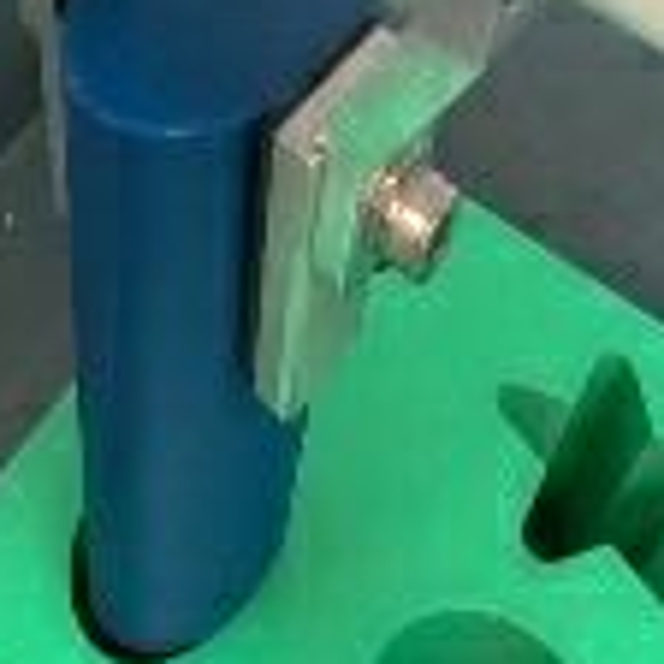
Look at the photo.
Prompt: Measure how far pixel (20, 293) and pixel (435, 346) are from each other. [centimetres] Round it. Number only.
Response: 14

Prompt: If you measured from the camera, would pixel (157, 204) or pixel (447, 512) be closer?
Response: pixel (157, 204)

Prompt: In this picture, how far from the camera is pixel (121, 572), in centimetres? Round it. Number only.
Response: 17

